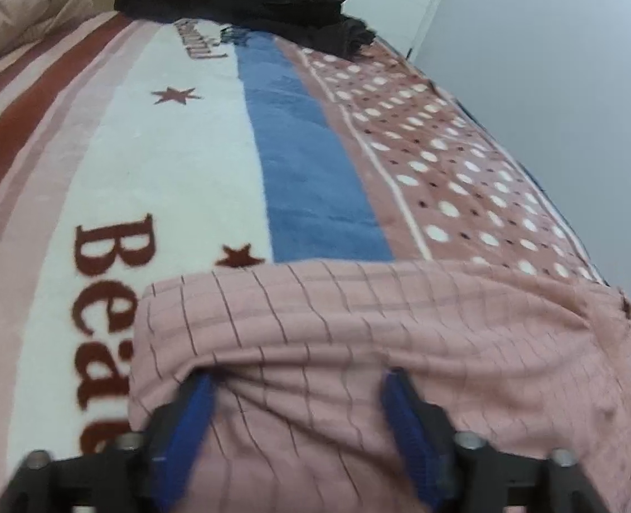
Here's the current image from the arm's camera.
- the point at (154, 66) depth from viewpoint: 34.8 centimeters
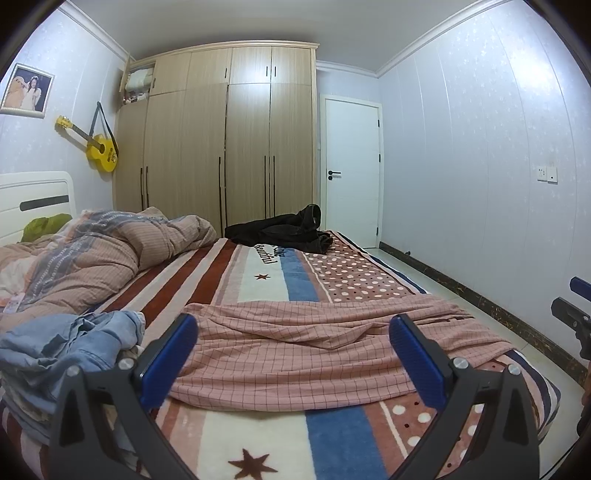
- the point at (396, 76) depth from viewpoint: 195.7 centimeters
